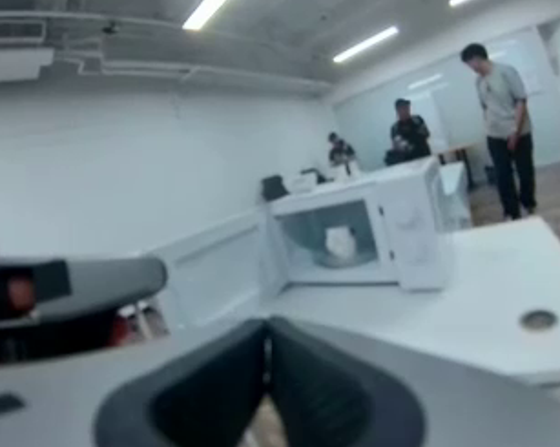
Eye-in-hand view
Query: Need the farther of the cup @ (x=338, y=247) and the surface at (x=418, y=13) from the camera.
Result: The more distant is the surface at (x=418, y=13).
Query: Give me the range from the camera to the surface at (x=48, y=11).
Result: Somewhere near 4.8 ft.
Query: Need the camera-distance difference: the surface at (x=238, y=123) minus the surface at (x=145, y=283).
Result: Looks like 13.2 ft.
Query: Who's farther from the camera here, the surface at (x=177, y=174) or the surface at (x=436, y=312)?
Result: Looks like the surface at (x=177, y=174).
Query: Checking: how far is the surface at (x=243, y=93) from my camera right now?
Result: Close to 14.2 ft.
